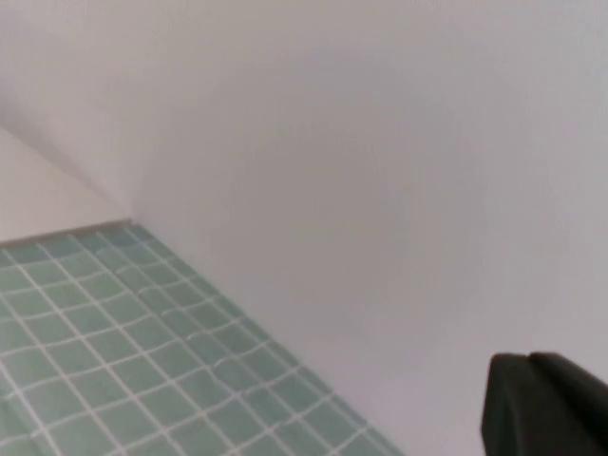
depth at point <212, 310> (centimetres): 63.1
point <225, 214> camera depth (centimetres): 62.0
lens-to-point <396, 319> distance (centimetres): 49.6
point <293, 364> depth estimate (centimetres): 58.3
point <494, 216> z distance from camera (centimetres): 40.5
